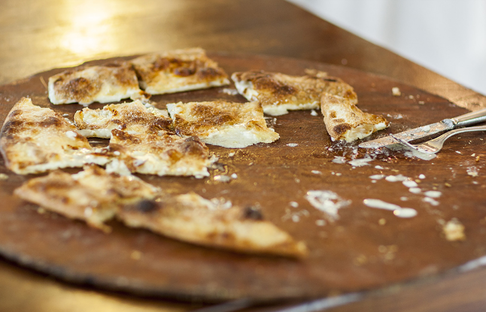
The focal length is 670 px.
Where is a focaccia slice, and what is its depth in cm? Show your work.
Position in the image: (212, 225)
Opposite edges: (124, 207), (306, 247)
Apparent span = √((306 - 124)² + (247 - 207)²) = 186 px
True span ≈ 14.0 cm
Depth = focal length · true span / apparent span = 670 · 14.0 / 186 = 50.4 cm
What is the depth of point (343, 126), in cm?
65.0
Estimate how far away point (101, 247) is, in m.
0.49
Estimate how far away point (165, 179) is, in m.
0.57
